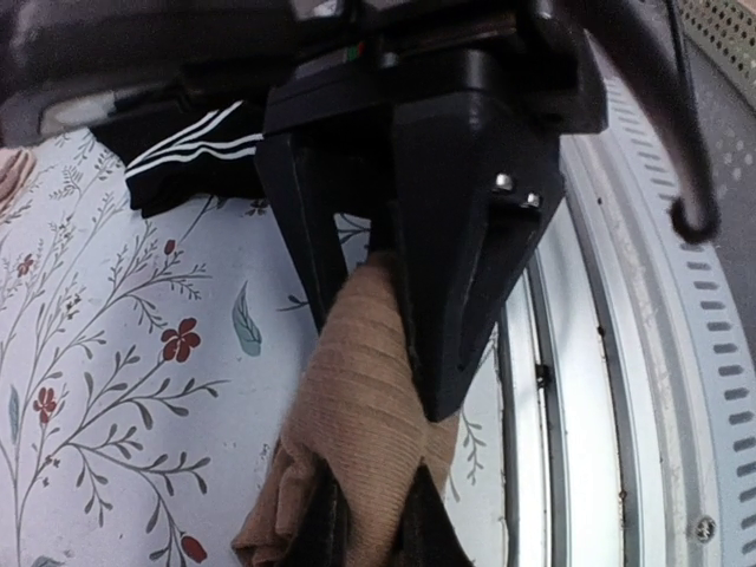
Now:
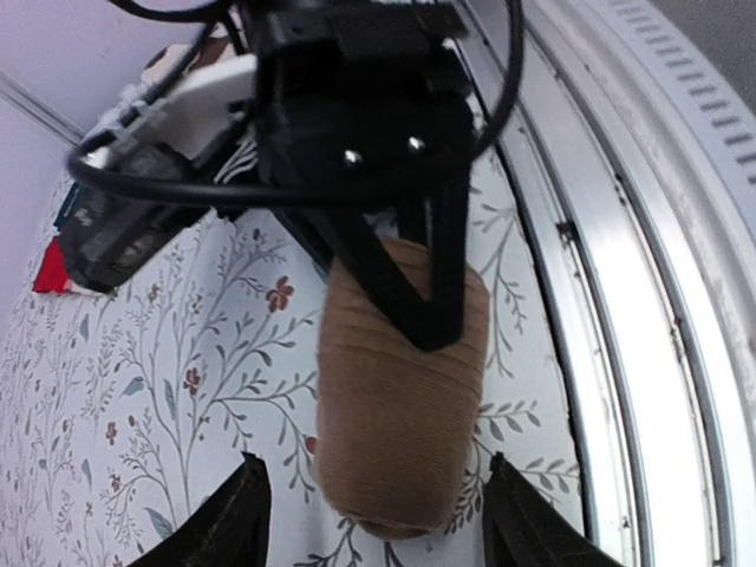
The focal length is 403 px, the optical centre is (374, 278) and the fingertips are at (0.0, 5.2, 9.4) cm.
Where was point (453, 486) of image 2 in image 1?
out of view
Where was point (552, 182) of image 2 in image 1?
[539, 313]
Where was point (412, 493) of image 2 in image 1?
out of view
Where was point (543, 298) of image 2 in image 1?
[504, 450]
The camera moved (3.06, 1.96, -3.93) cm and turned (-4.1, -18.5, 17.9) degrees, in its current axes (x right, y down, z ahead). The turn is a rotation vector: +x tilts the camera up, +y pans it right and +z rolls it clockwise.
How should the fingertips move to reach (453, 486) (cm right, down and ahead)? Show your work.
In image 1: out of view, so can't triangulate
Depth ≈ 10.8 cm
Right of the camera ≈ 2.3 cm
Down from the camera ≈ 6.2 cm
Offset = (right, down, depth) - fingertips = (2.3, 6.2, 10.8) - (0.0, 5.2, 9.4) = (2.3, 1.0, 1.4) cm
Would closing now pinch that exact spot? maybe
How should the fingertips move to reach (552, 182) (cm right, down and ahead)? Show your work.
In image 1: (539, 313)
Lens distortion: significant, but it mostly cancels in the depth
With the camera's turn undone = (539, 313) rotated by (4.1, 18.5, -17.9) degrees = (718, 201)
Shift in x = 718 - 552 = 166 px
Pixels from centre = 718 - 374 = 344 px
Depth = (focal length · move right - pixels from centre · move ahead) / shift = (403 · 3.06 - 344 · (-3.93)) / 166 = (1233.18 - (-1351.92)) / 166 = 2585.1 / 166 = 15.6 cm
Right of the camera ≈ 7.5 cm
Down from the camera ≈ -4.0 cm
Offset = (right, down, depth) - fingertips = (7.5, -4.0, 15.6) - (0.0, 5.2, 9.4) = (7.5, -9.2, 6.2) cm
Would closing now pinch that exact spot? no
